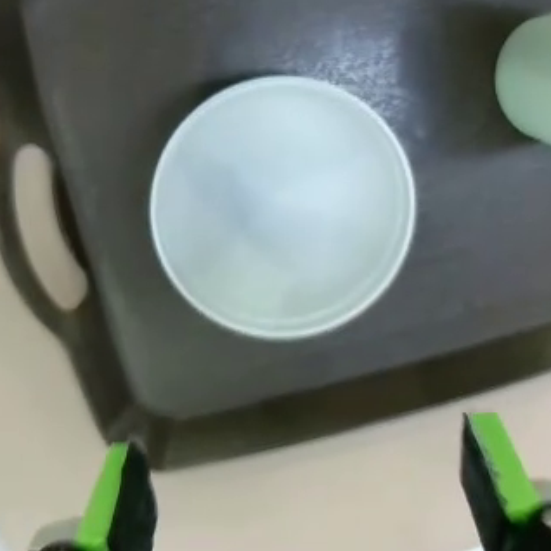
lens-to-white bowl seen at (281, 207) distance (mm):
303
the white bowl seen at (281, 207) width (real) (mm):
125
